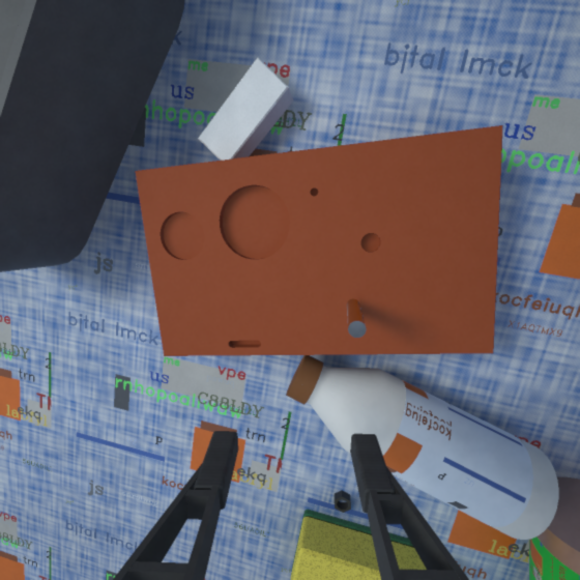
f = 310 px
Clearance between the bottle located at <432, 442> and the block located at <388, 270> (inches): 0.2
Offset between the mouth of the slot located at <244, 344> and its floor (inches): 0.2
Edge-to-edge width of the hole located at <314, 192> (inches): 0.2
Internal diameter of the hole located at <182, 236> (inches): 1.1
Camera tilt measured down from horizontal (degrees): 76
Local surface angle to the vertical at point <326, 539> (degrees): 0
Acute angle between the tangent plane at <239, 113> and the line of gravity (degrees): 90
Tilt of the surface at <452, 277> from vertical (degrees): 90
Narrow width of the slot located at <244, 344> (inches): 0.2
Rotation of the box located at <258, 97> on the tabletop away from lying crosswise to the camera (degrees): 47
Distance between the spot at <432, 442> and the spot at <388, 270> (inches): 3.9
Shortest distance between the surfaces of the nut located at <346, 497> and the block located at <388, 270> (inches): 5.1
